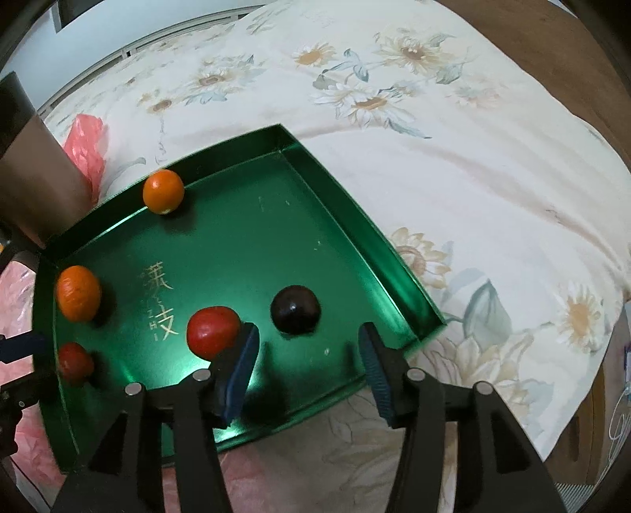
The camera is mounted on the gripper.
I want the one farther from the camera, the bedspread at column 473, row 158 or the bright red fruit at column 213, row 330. The bedspread
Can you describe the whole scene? A shiny green tray with gold characters holds five round, fruit-like items: two orange, two red and one very dark. The tray rests on a pale cloth with a floral pattern, with some pink plastic beside it. Black gripper fingers reach in from the bottom of the view.
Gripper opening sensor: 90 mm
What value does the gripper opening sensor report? The gripper opening sensor reports 90 mm.
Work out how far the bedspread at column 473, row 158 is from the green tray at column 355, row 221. 18.9 centimetres
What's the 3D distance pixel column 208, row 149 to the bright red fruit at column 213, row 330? 16.2 centimetres
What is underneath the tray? A pale cloth with a floral pattern is under the tray.
